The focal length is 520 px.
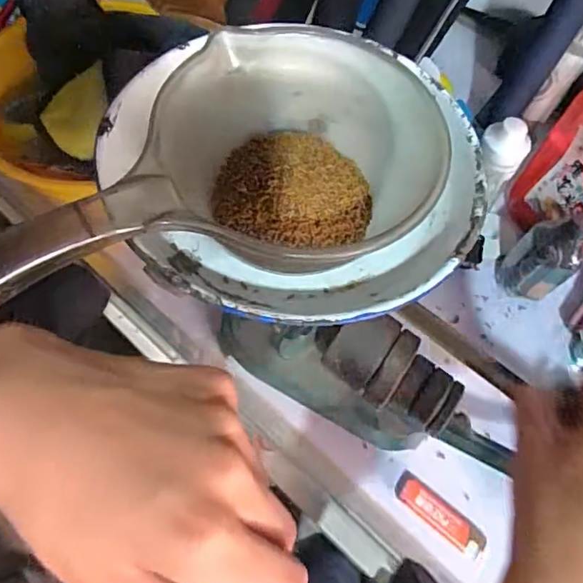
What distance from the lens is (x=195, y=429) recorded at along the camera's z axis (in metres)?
0.229

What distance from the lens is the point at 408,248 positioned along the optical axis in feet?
1.215

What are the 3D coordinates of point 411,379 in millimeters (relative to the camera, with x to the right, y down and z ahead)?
(97, 63, 449)

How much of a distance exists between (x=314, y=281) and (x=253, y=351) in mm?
182

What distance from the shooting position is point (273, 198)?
0.333 metres

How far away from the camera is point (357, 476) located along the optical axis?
533 mm

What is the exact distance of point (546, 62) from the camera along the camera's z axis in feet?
1.922

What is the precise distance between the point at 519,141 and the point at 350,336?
282mm

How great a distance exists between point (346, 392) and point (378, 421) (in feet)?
0.118

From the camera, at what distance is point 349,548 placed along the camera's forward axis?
31.88 inches

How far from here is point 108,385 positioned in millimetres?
230

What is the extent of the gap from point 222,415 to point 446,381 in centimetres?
27.1

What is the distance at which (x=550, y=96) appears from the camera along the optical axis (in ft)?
2.052

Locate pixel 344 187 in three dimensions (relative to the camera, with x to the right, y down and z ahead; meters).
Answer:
(0.037, -0.074, 0.353)

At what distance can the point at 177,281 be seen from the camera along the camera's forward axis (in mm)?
299

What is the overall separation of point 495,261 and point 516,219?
61 mm

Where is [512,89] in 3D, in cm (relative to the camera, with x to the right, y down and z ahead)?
(28.1, -25.7, 62.5)

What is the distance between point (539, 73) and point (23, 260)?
2.011 feet
